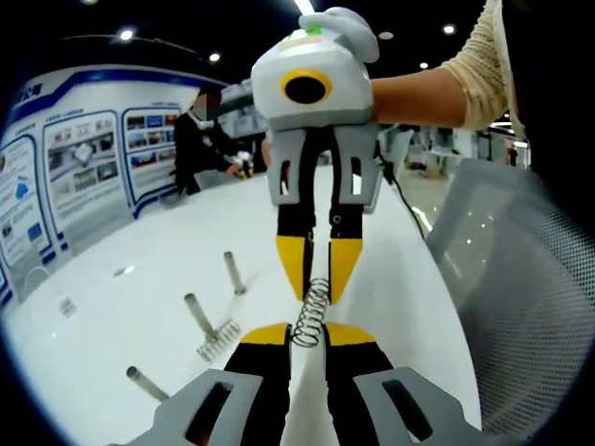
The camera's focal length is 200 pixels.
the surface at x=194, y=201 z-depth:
94 centimetres.
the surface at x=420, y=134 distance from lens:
381 centimetres.
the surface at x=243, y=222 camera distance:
52 centimetres.
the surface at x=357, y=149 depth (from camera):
13 centimetres.
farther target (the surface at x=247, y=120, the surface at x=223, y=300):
The surface at x=247, y=120.
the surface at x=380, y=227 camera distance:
38 centimetres.
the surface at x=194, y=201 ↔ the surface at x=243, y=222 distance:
59 centimetres.
